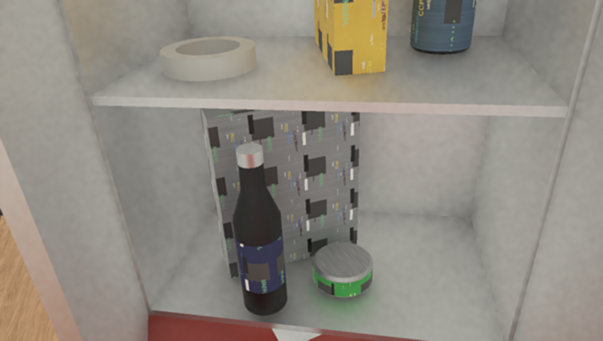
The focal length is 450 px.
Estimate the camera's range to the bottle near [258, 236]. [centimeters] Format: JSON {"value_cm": 52.7}
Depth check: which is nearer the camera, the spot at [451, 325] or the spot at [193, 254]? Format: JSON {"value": "spot at [451, 325]"}
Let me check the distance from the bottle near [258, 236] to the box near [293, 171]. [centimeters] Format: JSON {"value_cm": 11.9}
